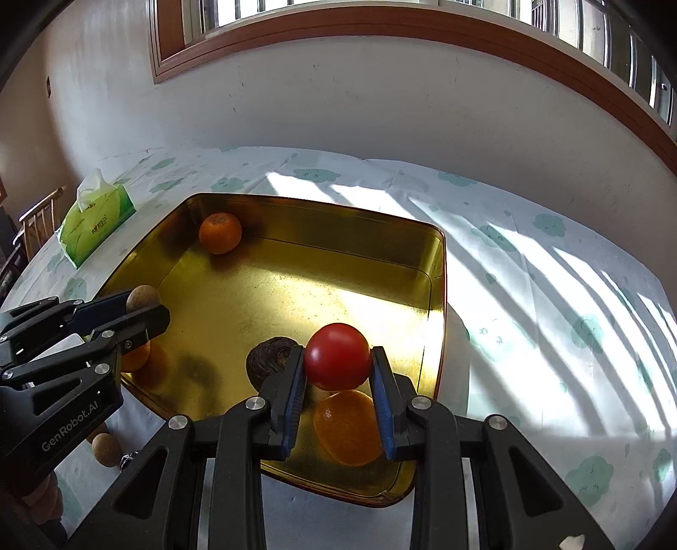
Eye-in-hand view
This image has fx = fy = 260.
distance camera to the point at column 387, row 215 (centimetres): 18.5
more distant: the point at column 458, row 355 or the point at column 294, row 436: point at column 458, row 355
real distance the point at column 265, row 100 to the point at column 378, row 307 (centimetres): 55.4
